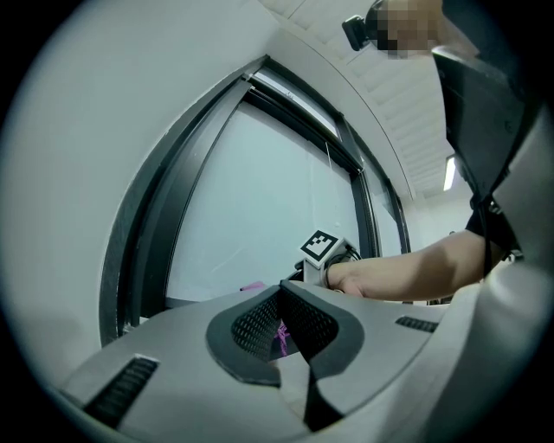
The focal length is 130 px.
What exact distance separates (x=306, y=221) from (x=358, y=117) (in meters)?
1.675

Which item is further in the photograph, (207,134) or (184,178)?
(207,134)

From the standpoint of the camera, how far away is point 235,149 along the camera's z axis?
37.0cm

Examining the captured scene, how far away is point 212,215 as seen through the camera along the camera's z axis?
29.0 cm

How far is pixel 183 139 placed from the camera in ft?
0.681

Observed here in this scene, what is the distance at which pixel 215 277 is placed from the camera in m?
0.257

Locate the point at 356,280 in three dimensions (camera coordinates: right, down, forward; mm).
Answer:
(119, 90, 171)

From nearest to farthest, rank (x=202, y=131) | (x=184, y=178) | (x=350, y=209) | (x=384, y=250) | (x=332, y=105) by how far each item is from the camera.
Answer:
(x=184, y=178) < (x=202, y=131) < (x=350, y=209) < (x=384, y=250) < (x=332, y=105)

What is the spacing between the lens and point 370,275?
0.165 m

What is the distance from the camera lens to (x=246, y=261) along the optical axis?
1.002 feet

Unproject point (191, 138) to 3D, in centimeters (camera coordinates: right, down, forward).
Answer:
(-18.1, -17.5, 21.9)

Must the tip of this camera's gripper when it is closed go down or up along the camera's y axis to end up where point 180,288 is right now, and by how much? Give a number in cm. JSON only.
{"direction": "down", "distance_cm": 8.2}

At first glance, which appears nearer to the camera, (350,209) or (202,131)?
(202,131)

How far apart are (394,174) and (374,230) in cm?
212.8

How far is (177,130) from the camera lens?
183 mm

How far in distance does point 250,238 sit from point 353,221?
0.611 m

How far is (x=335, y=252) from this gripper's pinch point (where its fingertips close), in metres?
0.122

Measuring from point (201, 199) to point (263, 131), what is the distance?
0.374 m

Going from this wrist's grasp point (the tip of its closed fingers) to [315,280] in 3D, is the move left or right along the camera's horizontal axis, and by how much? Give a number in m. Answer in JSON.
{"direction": "right", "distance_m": 0.049}

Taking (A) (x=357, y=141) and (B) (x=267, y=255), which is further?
(A) (x=357, y=141)

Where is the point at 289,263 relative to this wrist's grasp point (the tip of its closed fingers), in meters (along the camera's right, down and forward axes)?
(0.027, 0.070, 0.263)

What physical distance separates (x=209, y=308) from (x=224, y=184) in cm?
31.6

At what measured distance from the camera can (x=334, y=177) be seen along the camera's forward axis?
67.7 centimetres

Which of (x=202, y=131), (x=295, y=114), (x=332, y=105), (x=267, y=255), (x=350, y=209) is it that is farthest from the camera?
(x=332, y=105)

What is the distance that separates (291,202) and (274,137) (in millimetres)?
293

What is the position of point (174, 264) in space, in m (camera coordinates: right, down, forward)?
(-0.209, 0.087, 0.217)

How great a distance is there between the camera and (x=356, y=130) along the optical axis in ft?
4.312
